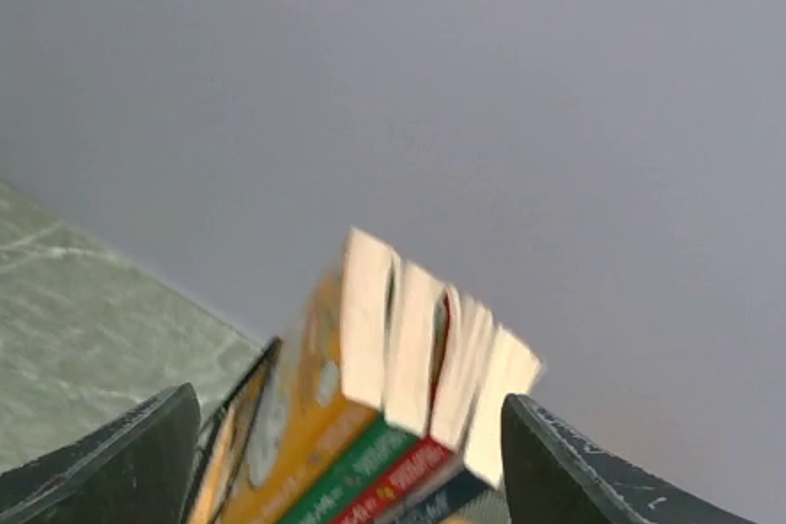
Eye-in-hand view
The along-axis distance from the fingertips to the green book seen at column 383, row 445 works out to 4 in.
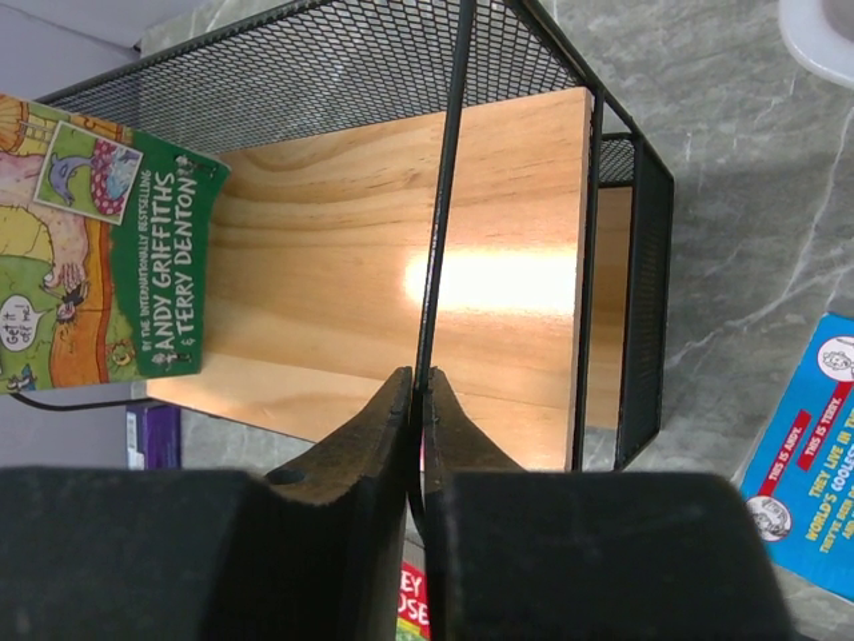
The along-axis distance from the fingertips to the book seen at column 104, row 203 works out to 5 in.
